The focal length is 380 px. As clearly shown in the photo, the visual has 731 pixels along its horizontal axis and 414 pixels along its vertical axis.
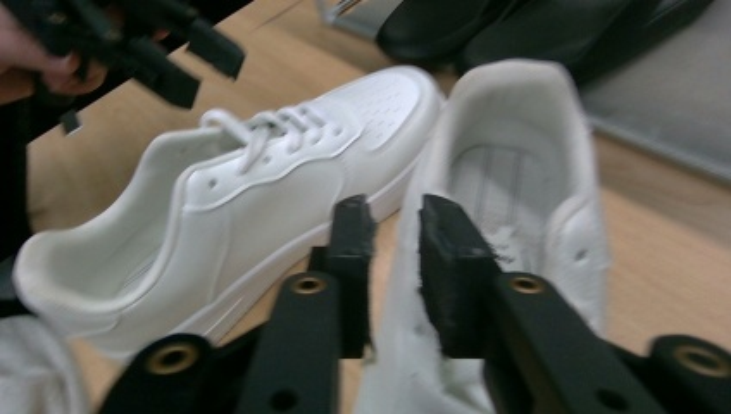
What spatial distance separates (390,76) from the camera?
0.871ft

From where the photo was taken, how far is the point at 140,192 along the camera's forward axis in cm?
21.9

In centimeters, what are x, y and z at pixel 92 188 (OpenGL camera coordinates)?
(-26.4, 1.7, -36.0)

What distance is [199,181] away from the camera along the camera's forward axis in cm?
18.1

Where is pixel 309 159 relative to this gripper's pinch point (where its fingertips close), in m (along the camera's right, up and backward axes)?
(-0.040, 0.033, -0.100)

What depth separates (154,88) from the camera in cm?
20.7

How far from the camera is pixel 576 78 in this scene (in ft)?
0.889

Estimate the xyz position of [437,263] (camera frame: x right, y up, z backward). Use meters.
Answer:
(0.015, -0.012, -0.080)

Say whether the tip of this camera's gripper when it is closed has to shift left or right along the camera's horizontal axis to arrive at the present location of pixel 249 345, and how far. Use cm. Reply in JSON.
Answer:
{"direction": "left", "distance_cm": 2.8}

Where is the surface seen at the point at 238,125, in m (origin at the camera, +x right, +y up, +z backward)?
(-0.072, 0.047, -0.215)

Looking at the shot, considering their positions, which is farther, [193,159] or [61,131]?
[61,131]

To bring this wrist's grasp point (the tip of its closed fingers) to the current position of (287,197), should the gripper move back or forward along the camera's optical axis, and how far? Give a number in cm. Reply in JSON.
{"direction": "forward", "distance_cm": 9.8}

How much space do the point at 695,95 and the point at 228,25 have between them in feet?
1.658

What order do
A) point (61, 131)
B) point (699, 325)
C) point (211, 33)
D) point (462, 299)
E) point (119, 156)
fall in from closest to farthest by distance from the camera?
point (462, 299) → point (699, 325) → point (211, 33) → point (119, 156) → point (61, 131)

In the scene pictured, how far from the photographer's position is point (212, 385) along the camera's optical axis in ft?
0.175

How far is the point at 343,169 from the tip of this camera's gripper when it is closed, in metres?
0.117

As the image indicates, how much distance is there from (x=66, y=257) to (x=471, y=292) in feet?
0.751

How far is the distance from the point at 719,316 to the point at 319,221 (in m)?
0.216

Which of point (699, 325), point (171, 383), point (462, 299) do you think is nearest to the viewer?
point (171, 383)

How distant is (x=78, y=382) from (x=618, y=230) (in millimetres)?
357

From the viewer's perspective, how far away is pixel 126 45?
0.199 metres

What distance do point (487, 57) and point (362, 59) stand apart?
0.144 m

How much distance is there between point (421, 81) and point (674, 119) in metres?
0.176

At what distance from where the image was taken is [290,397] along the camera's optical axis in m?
0.048

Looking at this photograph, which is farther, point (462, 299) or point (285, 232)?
point (285, 232)

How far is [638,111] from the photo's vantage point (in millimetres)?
265

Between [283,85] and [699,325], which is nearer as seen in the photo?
[699,325]
